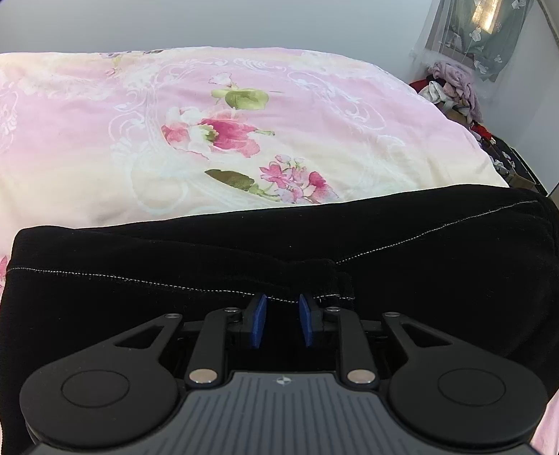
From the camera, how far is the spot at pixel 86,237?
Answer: Around 13.9 cm
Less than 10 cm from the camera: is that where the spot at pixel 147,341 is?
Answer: Yes
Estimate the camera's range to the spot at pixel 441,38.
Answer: Around 124.8 cm
